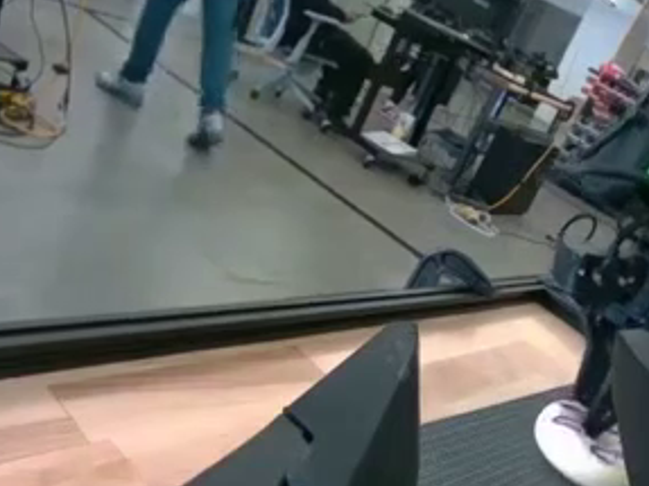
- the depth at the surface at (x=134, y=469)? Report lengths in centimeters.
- about 34.0 cm
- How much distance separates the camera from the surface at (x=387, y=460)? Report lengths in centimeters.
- about 7.6 cm
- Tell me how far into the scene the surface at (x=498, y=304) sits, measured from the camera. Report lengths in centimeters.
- about 71.1 cm
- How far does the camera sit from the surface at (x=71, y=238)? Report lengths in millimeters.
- about 2050 mm
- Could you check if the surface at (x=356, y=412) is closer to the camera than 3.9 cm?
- no
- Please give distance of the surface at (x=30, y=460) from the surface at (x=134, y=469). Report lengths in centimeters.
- about 4.2 cm
